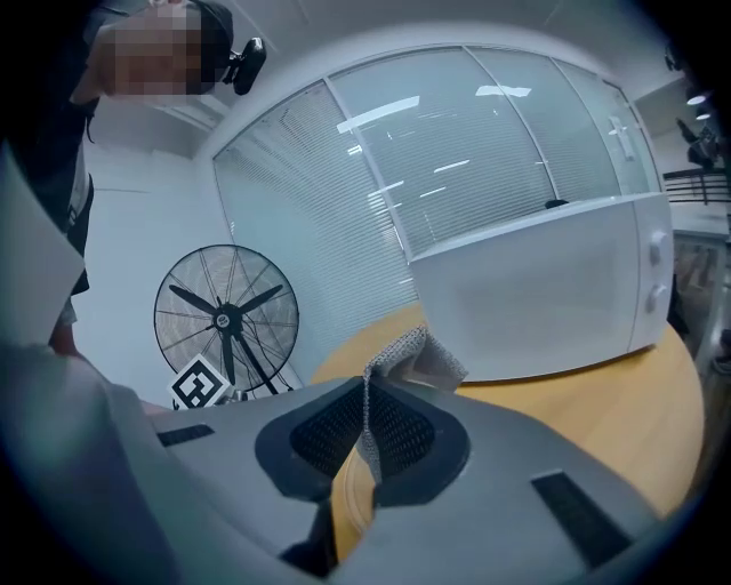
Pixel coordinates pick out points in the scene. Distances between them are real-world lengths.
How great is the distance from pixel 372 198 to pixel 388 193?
3.53 inches

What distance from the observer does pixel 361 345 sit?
0.64m

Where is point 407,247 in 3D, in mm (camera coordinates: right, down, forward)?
(219, -243, 896)

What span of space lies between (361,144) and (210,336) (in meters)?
1.29

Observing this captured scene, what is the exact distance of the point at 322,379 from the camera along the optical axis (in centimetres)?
49.6

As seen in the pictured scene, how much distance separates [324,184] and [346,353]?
90.4 centimetres

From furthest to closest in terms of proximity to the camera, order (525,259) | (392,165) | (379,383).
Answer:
(392,165) → (525,259) → (379,383)

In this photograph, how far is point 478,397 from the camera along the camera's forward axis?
0.793ft

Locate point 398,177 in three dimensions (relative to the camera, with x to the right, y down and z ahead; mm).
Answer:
(169, -616, 817)

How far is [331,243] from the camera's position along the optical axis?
96.3 centimetres

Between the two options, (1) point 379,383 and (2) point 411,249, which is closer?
(1) point 379,383

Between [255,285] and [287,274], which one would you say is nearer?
[255,285]

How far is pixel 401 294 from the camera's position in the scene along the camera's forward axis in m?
0.97

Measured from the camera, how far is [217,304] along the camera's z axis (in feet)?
2.30

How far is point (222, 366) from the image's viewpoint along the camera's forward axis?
2.215 feet

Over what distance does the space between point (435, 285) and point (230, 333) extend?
942mm

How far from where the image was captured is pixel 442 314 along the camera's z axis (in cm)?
25.3
